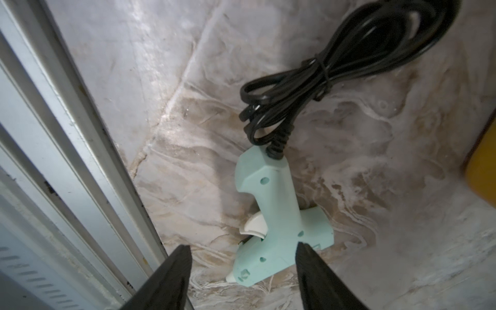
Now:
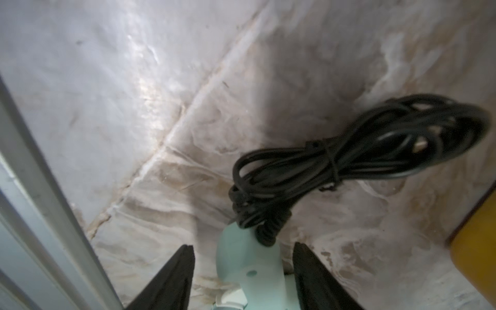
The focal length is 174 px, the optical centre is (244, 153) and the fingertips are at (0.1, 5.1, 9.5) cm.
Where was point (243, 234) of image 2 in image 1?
[255, 153]
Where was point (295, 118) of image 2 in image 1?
[289, 42]
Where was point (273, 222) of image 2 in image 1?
[279, 135]
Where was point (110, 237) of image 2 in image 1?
[148, 175]
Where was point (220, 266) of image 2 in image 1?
[238, 182]
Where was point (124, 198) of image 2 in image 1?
[156, 136]
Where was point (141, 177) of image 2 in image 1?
[167, 114]
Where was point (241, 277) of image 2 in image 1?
[256, 184]
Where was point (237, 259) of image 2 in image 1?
[251, 171]
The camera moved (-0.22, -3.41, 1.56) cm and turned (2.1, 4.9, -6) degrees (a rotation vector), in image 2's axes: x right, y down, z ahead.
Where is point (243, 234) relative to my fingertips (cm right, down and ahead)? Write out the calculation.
In image 1: (255, 153)
Lens distortion: small
Corrected for the turn = (255, 153) rotated by (-2.1, -4.9, 6) degrees = (240, 160)
Parallax in y = 160 - 234 = -74 px
Pixels from centre = 160 - 153 = 7 px
Depth = (focal length · move down - pixels from centre · move ahead) / parallax = (174 · (-3.41) - 7 · 1.56) / (-74) = (-593.34 - 10.92) / (-74) = -604.26 / (-74) = 8.2 cm
Right of the camera ≈ 0.0 cm
Down from the camera ≈ 3.5 cm
From the fingertips = (right, down, depth) - fingertips = (0.0, 3.5, 8.2) - (0.1, 5.1, 9.5) = (-0.1, -1.6, -1.3) cm
Between the fingers? no
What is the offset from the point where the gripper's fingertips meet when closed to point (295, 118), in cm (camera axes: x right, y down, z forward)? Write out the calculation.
In image 1: (289, 42)
Lens distortion: small, but non-square pixels can throw off triangulation
Estimated depth ≈ 8.1 cm
Right of the camera = (x - centre x) · depth / focal length = (295 - 244) · 8.1 / 174 = 2.4 cm
Down from the camera = (y - centre y) · depth / focal length = (118 - 153) · 8.1 / 174 = -1.6 cm
From the fingertips = (right, down, depth) - fingertips = (2.4, -1.6, 8.1) - (0.1, 5.1, 9.5) = (2.3, -6.7, -1.4) cm
Between the fingers? no
